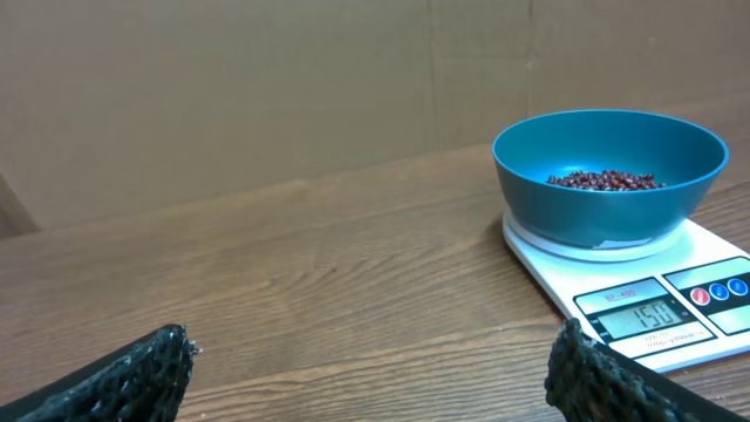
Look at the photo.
When the white scale @ column 654, row 294 and the bright blue bowl @ column 636, row 142 are compared by distance to the fingertips, the closer is the white scale.
